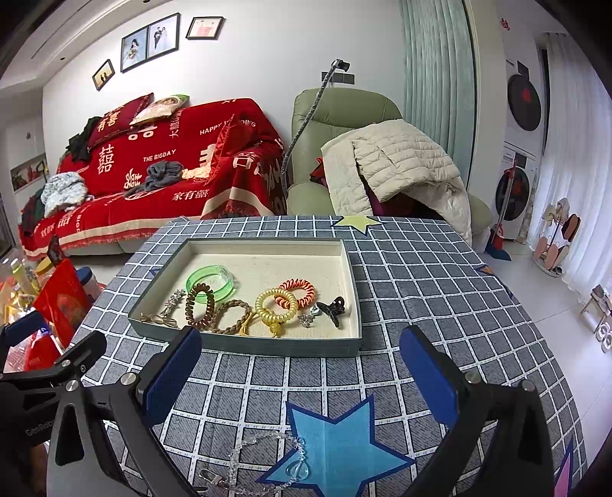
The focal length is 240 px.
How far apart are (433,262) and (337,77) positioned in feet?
5.745

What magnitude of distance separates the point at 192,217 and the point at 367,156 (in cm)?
84.2

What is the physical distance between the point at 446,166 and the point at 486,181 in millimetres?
713

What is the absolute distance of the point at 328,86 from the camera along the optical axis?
4.752 feet

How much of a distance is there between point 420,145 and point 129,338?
984 mm

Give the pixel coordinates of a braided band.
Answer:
[231, 316]

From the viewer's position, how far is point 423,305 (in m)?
0.303

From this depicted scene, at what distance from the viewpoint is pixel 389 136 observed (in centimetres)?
72.2

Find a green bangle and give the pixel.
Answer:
(210, 283)

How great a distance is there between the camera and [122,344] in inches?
9.53

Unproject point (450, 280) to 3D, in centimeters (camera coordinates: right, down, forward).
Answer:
(26.3, 3.3, 34.9)

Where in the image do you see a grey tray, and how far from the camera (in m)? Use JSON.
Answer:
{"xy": [245, 342], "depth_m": 0.235}

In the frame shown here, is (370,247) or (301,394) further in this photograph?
(370,247)

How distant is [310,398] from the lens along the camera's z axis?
205 mm

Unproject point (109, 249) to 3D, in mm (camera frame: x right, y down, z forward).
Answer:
(-1276, -82, 1198)

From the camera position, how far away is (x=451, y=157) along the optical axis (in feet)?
3.460

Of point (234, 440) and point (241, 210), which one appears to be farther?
point (241, 210)

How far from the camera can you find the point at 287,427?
179 mm

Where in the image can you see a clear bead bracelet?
[264,459]

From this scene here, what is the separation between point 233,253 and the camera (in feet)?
1.382

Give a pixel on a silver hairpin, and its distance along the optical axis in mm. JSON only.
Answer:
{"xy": [172, 304], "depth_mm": 302}

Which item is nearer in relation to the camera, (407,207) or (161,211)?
(407,207)
